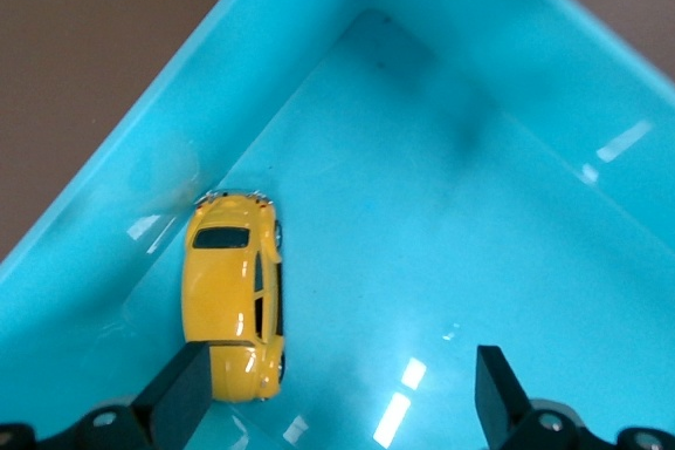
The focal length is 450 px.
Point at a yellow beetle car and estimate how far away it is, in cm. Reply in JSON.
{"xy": [232, 311], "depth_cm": 22.1}
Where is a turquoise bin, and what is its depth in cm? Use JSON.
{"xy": [484, 174], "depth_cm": 24.6}
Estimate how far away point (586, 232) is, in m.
0.245
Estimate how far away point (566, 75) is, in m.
0.182
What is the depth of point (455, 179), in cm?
24.6
